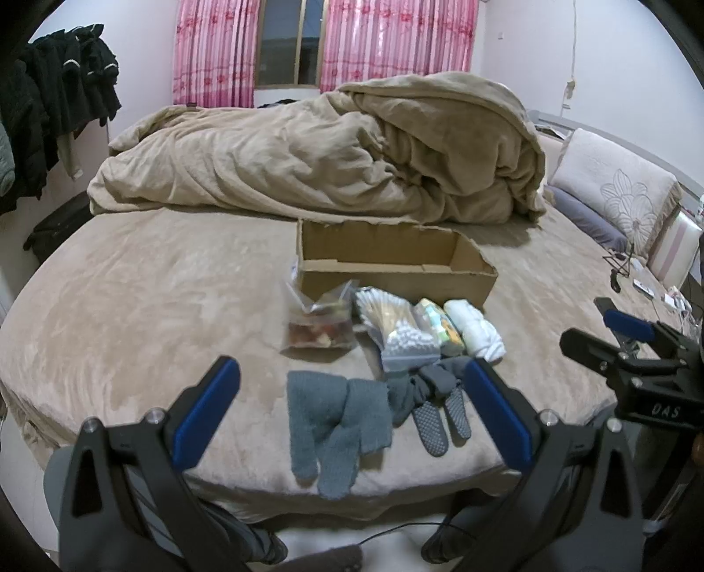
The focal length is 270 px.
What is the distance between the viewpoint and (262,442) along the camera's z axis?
0.199 metres

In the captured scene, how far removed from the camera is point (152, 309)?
0.937 ft

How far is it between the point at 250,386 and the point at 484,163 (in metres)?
0.534

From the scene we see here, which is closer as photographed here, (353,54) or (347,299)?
(347,299)

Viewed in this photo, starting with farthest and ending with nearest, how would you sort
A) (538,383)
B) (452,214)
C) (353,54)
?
(353,54) > (452,214) > (538,383)

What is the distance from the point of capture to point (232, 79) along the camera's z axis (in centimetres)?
191.7

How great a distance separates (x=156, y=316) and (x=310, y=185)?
1.177 feet

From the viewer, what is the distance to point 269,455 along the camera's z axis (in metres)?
0.192

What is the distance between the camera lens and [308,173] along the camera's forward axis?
0.478 meters

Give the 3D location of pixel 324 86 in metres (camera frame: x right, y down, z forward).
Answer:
(-0.256, -1.969, 2.145)

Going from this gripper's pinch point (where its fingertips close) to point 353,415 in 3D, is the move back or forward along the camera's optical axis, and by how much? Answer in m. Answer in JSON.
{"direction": "forward", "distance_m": 0.074}

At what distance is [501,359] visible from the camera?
0.292 m

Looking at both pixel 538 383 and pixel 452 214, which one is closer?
pixel 538 383

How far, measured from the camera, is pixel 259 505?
17.8cm

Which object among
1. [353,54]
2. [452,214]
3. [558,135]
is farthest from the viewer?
[353,54]

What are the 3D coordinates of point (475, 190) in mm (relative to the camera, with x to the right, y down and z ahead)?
(283, -211, 535)

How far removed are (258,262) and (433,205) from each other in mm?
381

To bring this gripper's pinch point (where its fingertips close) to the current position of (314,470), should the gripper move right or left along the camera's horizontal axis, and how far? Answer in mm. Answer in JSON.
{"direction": "left", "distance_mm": 29}

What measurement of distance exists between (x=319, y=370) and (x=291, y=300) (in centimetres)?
7.7

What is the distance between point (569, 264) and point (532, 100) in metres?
1.964

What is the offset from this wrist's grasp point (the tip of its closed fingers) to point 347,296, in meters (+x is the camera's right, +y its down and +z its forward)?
(-0.002, -0.023, 0.137)

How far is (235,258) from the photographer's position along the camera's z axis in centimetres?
39.4

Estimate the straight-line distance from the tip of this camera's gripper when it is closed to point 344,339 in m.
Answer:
0.145

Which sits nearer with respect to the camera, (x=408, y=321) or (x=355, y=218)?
(x=408, y=321)

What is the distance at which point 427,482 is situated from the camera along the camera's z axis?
0.198 metres

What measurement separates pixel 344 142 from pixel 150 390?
1.617ft

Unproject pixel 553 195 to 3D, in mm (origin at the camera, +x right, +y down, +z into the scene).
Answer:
(1015, -445, 1007)
